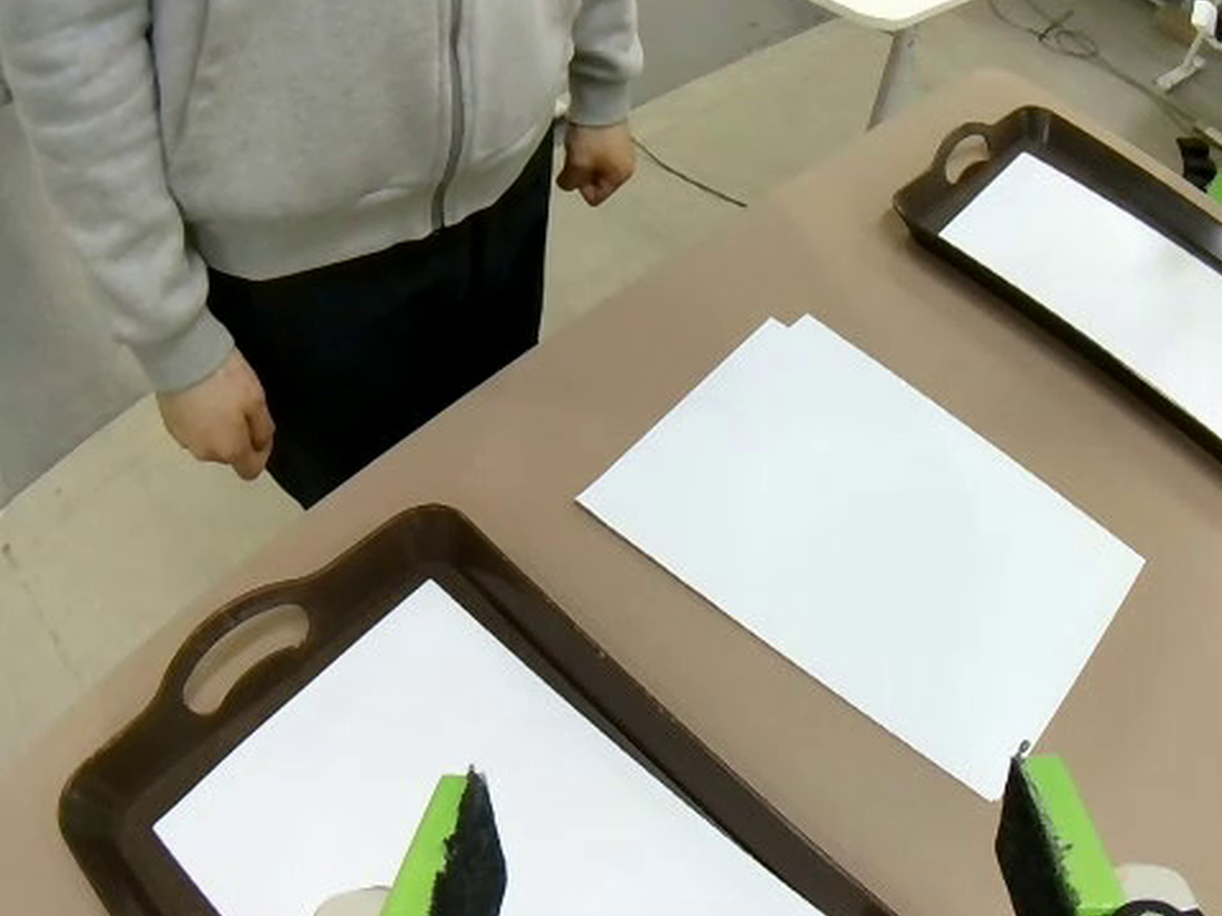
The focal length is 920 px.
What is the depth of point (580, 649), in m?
0.472
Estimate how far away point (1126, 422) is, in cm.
65.0
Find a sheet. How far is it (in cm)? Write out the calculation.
Pixel: (922, 575)
Endpoints: (684, 400), (1070, 684)
Apparent size = sqrt((1070 - 684)**2 + (684 - 400)**2) = 479 px
True size ~ 30.3 cm
Depth = focal length * true size / apparent size = 920 * 30.3 / 479 = 58.2 cm
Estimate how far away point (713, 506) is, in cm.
55.5
